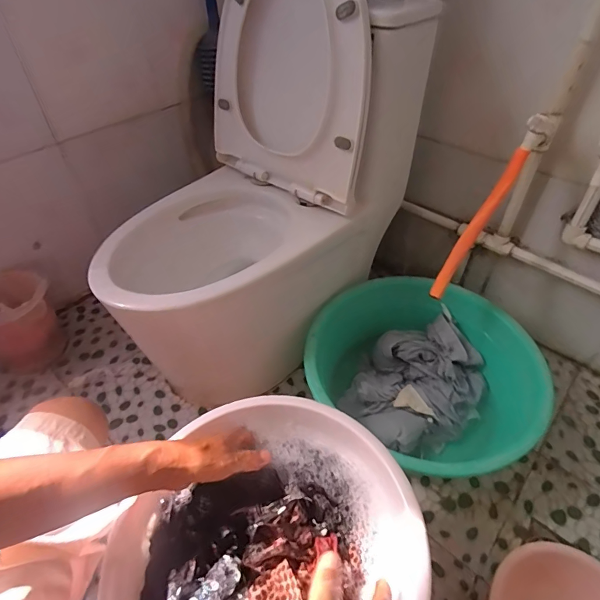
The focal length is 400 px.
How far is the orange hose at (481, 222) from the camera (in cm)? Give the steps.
Opposite edges: (525, 148), (431, 297)
Actual size ≈ 34.6 cm
Apparent size = sqrt((525 - 431)^2 + (297 - 148)^2) = 176 px
Depth = focal length * actual size / apparent size = 400 * 34.6 / 176 = 78.6 cm
